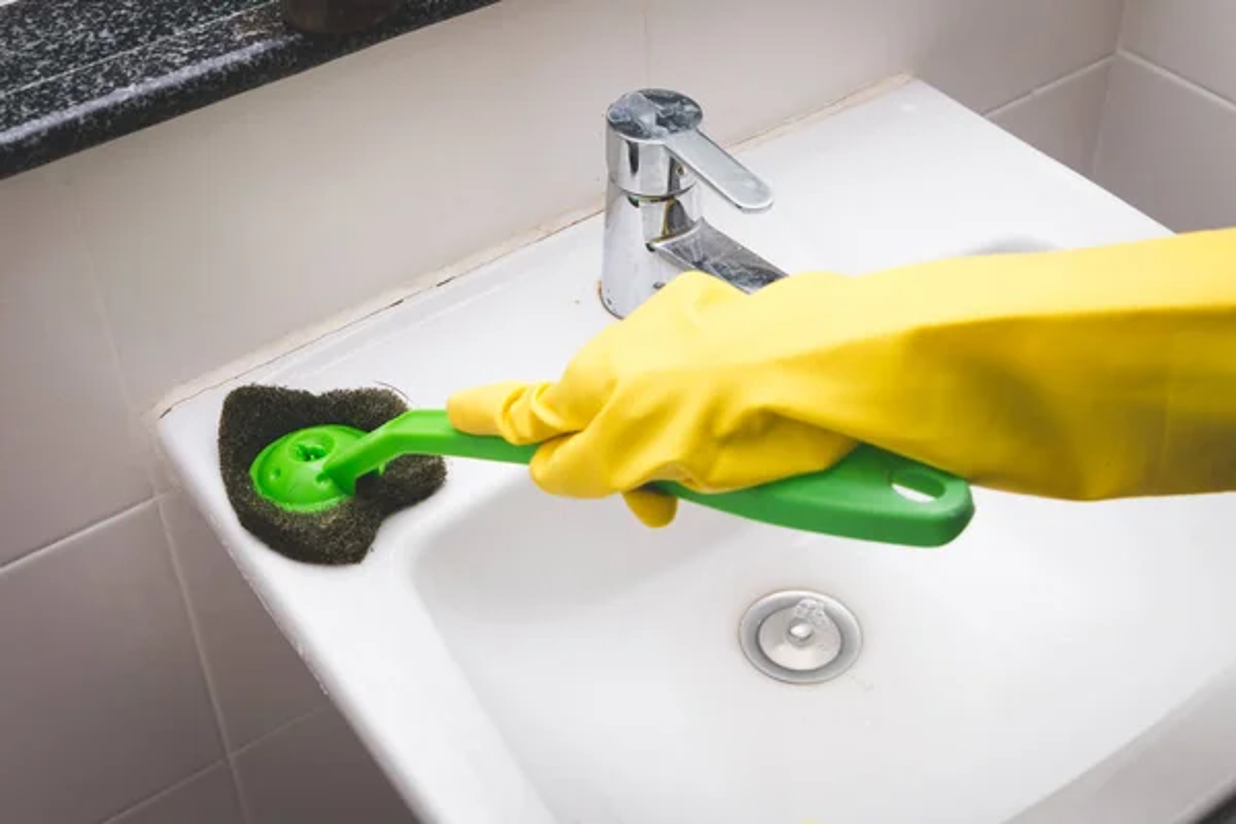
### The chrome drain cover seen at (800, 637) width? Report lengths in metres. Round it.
~0.06 metres

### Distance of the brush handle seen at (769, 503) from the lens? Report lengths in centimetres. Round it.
~81 centimetres

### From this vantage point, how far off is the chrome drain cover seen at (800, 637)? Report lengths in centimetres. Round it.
~100 centimetres

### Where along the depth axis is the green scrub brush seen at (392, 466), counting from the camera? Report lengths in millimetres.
~940 millimetres

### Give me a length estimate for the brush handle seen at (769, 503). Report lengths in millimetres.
~226 millimetres

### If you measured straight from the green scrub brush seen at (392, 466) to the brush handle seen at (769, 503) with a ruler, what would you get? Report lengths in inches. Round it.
~8 inches

